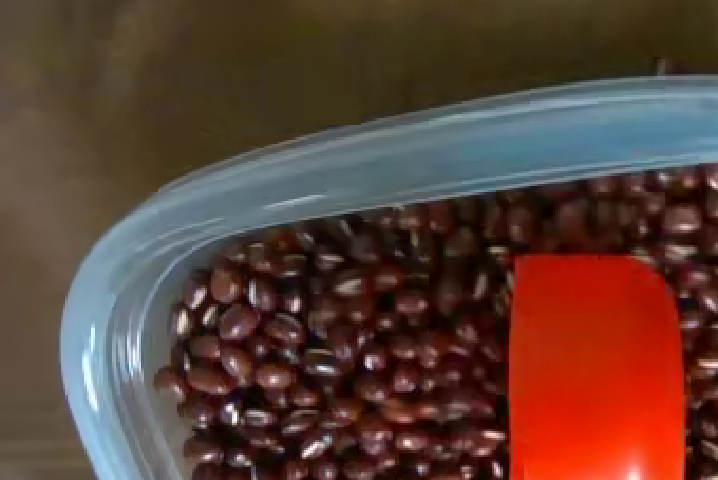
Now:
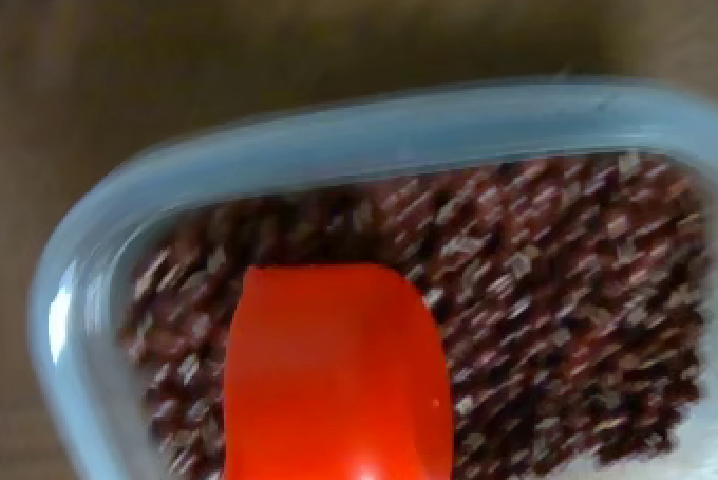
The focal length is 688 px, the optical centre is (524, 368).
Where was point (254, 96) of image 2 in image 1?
[321, 107]
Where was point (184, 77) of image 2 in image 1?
[250, 89]
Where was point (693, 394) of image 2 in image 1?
out of view
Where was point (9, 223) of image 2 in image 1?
[84, 246]
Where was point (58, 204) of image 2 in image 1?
hidden
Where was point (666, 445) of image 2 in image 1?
out of view
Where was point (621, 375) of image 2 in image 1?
out of view
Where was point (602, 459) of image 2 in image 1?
out of view
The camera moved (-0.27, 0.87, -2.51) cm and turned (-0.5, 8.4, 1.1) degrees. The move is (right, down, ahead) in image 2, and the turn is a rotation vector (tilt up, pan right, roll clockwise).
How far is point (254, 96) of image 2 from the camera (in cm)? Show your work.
Same point in image 1: (321, 107)
Lens distortion: small
Corrected for the turn = (321, 107) rotated by (0.5, -8.4, -1.1) degrees = (199, 90)
Disparity in x = 199 − 254 = -55 px
Pixels from centre = 199 − 524 = -325 px
Depth = (focal length × move right − pixels from centre × move ahead) / disparity = (688 × (-0.27) − (-325) × (-2.51)) / (-55) = (-185.76 − 815.75) / (-55) = -1001.51 / (-55) = 18.2 cm
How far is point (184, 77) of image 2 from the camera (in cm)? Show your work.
Same point in image 1: (250, 89)
Lens distortion: small
Corrected for the turn = (250, 89) rotated by (0.5, -8.4, -1.1) degrees = (118, 68)
Disparity in x = 118 − 184 = -66 px
Pixels from centre = 118 − 524 = -406 px
Depth = (focal length × move right − pixels from centre × move ahead) / disparity = (688 × (-0.27) − (-406) × (-2.51)) / (-66) = (-185.76 − 1019.06) / (-66) = -1204.82 / (-66) = 18.3 cm
